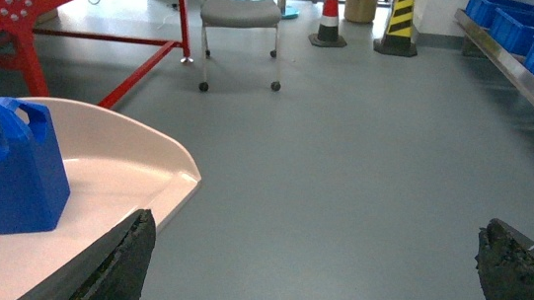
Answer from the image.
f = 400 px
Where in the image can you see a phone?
not in frame
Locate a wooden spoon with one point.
not in frame
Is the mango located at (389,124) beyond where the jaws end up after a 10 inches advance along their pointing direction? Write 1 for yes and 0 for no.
mango not visible
